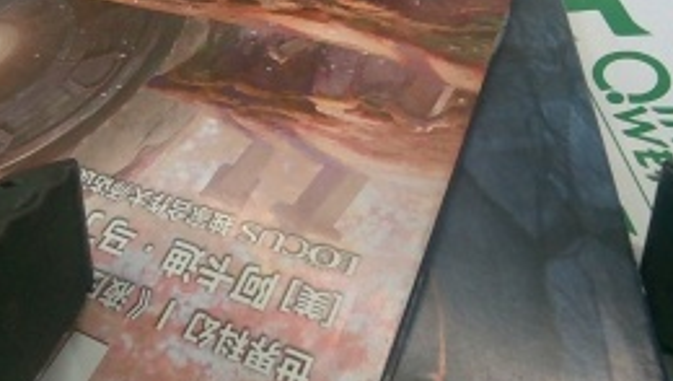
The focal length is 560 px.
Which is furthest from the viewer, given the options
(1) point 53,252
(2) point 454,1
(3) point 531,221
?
(2) point 454,1

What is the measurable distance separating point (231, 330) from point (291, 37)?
66 millimetres

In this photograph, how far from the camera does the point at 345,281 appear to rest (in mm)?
89

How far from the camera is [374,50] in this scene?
11.7 centimetres

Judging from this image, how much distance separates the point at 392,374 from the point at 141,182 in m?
0.057

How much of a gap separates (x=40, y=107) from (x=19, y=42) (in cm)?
2.7

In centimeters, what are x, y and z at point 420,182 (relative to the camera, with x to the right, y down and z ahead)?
(1.4, -0.2, 9.8)

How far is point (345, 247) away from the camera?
0.093 m

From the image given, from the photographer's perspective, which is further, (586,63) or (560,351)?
(586,63)

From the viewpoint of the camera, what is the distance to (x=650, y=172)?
109 mm

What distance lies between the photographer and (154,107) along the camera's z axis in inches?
4.56

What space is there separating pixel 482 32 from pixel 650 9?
4.9 centimetres

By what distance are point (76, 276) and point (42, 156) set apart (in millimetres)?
44

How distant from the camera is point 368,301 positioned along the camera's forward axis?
87mm

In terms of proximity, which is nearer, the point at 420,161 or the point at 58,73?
the point at 420,161

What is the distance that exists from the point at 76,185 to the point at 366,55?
2.51 inches

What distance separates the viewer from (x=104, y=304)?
0.091 meters

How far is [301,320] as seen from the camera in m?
0.087

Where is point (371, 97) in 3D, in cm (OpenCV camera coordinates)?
(0.7, -1.8, 11.0)

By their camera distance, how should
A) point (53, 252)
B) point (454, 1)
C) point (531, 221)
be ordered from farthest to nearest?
point (454, 1)
point (531, 221)
point (53, 252)

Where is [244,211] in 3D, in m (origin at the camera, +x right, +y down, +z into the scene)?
(-0.016, 0.003, 0.099)

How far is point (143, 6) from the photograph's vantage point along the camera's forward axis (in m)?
0.137

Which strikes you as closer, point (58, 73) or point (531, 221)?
point (531, 221)
